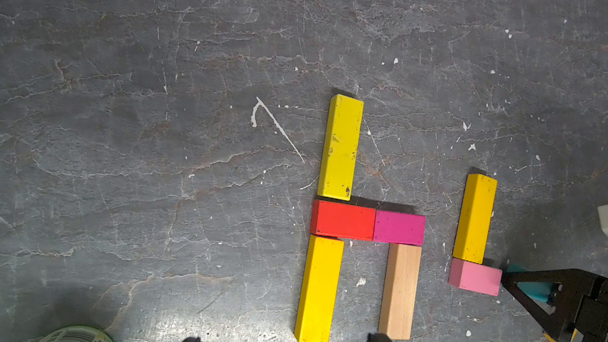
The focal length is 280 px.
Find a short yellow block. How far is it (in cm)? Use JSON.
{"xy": [482, 187], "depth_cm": 31.3}
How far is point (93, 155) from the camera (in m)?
0.215
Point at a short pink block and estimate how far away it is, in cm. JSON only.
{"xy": [473, 277], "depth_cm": 30.9}
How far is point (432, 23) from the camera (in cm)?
30.8
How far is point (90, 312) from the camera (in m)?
0.215
